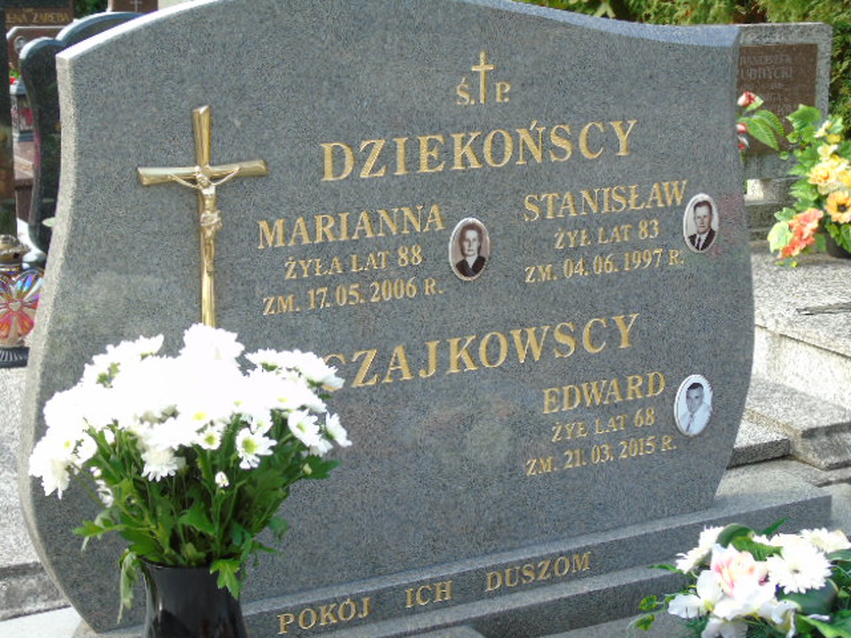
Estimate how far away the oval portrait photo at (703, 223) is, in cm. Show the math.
Edge pixels: (700, 193), (700, 252)
Actual size ≈ 10.3 cm
Apparent size = 252 − 193 = 59 px
Focal length ≈ 1740 px
Depth = focal length × actual size / apparent size = 1740 × 10.3 / 59 = 303.8 cm
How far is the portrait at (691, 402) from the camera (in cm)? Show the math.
Edge pixels: (692, 374), (692, 437)
Actual size ≈ 11.3 cm
Apparent size = 437 − 374 = 63 px
Depth = focal length × actual size / apparent size = 1740 × 11.3 / 63 = 312.1 cm
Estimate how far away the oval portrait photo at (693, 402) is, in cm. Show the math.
Edge pixels: (693, 374), (693, 436)
Actual size ≈ 11.2 cm
Apparent size = 436 − 374 = 62 px
Depth = focal length × actual size / apparent size = 1740 × 11.2 / 62 = 314.3 cm
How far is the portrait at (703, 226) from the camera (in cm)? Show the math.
Edge pixels: (700, 193), (700, 252)
Actual size ≈ 10.4 cm
Apparent size = 252 − 193 = 59 px
Depth = focal length × actual size / apparent size = 1740 × 10.4 / 59 = 306.7 cm
